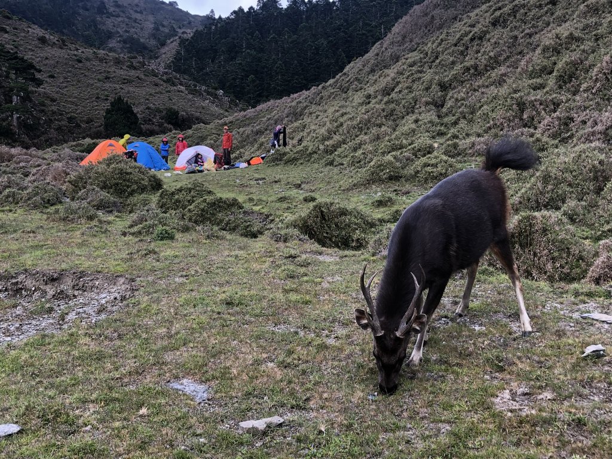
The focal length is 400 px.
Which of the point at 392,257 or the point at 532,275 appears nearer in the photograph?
the point at 392,257

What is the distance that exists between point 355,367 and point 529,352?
207 centimetres

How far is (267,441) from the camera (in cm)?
371

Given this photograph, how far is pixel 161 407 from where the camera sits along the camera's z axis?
14.1 ft

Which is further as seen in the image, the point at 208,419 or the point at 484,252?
the point at 484,252

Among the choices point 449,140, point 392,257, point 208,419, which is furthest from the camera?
point 449,140

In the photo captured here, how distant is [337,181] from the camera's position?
20047mm

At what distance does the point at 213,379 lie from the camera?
16.1 feet

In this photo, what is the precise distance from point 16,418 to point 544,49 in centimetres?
2447

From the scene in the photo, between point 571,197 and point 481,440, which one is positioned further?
point 571,197

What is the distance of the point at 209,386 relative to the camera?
4734 millimetres

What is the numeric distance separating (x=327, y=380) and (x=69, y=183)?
18.3 m

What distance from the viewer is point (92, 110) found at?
51.3 meters

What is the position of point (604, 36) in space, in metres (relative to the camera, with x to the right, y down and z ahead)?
(13.29, -8.60, 18.02)

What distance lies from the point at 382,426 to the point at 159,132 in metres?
53.2

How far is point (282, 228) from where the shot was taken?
12922 millimetres

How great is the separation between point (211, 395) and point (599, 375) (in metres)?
4.03

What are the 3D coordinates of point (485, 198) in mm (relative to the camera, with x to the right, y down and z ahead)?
(2504, -437, 5645)

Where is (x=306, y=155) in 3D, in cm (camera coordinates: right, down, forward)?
(2, -493, 2702)

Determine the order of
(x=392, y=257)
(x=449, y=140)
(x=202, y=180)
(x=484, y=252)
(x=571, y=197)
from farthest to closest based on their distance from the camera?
1. (x=202, y=180)
2. (x=449, y=140)
3. (x=571, y=197)
4. (x=484, y=252)
5. (x=392, y=257)

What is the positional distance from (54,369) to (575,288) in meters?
7.90

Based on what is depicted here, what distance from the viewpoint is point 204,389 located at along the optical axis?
15.4 ft

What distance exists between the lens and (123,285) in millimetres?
8344
